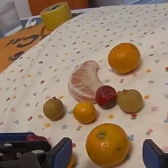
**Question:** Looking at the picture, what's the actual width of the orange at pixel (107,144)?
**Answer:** 3.9 centimeters

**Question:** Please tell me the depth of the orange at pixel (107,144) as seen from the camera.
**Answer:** 17.7 centimeters

